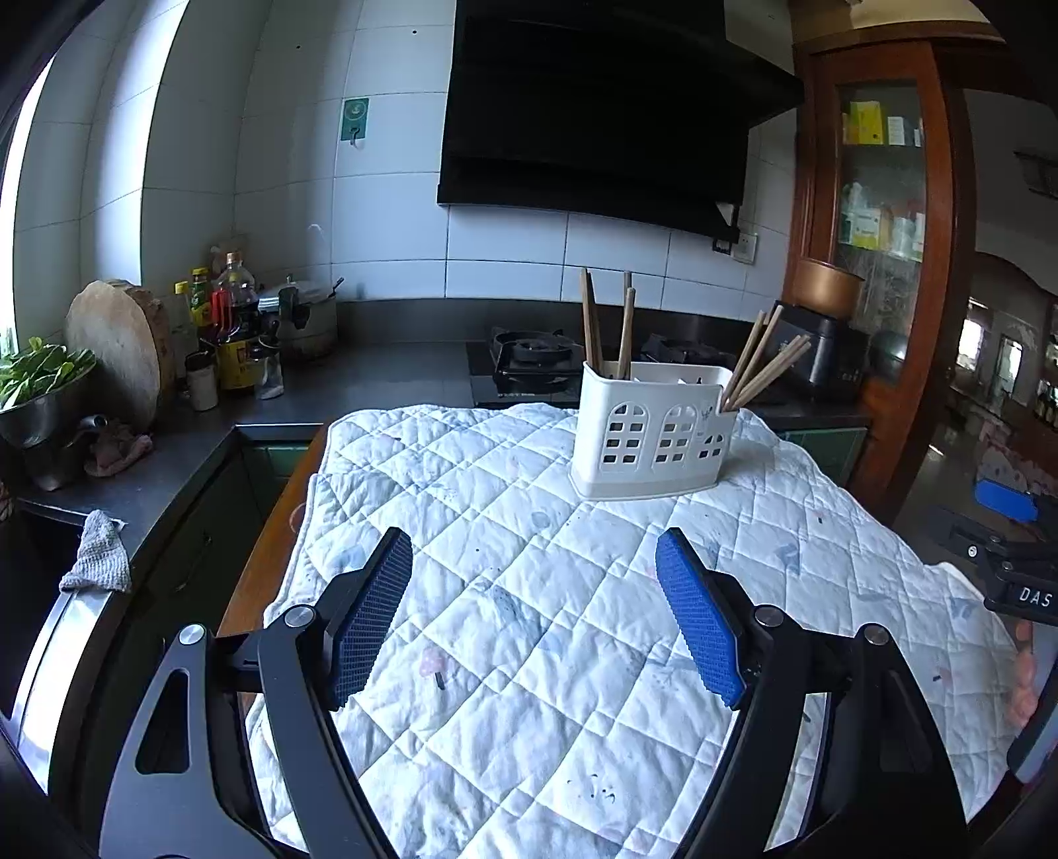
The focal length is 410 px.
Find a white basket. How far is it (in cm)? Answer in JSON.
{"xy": [655, 433], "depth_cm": 42.4}
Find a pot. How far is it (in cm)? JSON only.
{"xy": [824, 287], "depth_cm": 85.3}
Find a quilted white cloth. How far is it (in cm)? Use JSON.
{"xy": [570, 732], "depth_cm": 20.8}
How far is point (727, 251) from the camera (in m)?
1.16
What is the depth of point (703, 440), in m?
0.45
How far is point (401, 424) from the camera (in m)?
0.58
